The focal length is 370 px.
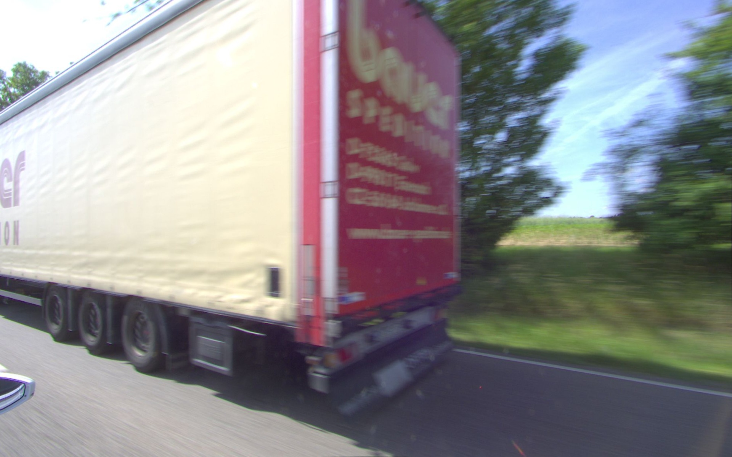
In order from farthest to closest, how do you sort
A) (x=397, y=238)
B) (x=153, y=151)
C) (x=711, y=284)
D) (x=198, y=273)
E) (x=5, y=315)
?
(x=5, y=315)
(x=711, y=284)
(x=153, y=151)
(x=198, y=273)
(x=397, y=238)

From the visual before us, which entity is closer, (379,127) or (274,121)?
(379,127)

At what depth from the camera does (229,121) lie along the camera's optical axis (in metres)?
3.38

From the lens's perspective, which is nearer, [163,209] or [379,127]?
[379,127]

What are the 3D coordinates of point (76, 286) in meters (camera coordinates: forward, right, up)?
(5.43, -4.21, -0.71)

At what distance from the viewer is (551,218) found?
3627cm

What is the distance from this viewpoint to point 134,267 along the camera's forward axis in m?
4.34

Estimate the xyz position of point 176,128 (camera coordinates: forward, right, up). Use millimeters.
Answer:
(3858, -1961, 1059)

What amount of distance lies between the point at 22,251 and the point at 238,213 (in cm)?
589

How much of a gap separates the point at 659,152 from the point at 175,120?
8043mm

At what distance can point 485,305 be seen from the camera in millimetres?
7276

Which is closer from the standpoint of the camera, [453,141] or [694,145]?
[453,141]

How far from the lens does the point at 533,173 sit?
8.26m

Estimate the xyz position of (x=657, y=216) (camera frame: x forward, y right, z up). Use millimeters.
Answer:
(6435, 4994, 319)

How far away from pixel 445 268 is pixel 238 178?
2.09m

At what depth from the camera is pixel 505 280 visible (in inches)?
300

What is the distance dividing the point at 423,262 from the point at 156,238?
2.89 metres

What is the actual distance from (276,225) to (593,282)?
20.3 ft

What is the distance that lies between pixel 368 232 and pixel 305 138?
891 millimetres

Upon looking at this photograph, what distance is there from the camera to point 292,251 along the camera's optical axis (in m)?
2.89

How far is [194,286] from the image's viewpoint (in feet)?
11.9

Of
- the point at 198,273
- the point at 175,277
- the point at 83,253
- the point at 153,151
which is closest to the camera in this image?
the point at 198,273

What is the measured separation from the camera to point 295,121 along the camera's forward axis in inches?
114
